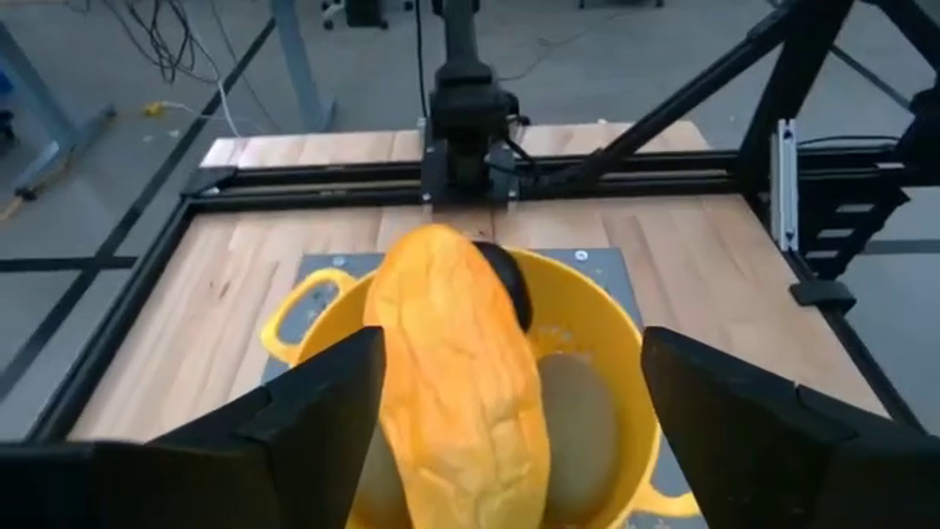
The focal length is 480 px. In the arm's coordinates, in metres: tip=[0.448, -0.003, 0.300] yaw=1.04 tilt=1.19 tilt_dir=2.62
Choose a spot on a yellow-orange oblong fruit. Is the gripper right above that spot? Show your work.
Yellow-orange oblong fruit: pixel (457, 369)
Spot straight below the gripper: (514, 443)
Offset right in the picture ≈ -0.016 m
Offset up in the picture ≈ 0.019 m
Picture right, in the arm's axes = (cos(yaw), sin(yaw)) = (cos(1.04), sin(1.04)) = (0.506, 0.862)
Picture up, in the arm's axes = (-sin(yaw), cos(yaw)) = (-0.862, 0.506)
Move = offset right × picture right + offset up × picture up = -0.016 × (0.506, 0.862) + 0.019 × (-0.862, 0.506) = (-0.024, -0.004) m
Target = tip + move = (0.448, -0.003) + (-0.024, -0.004) = (0.424, -0.007) m
Distance to move = √((-0.024)² + (-0.004)²) = 0.024 m
Lined up (within 0.02 m)? 0.024 ≥ 0.02, so no
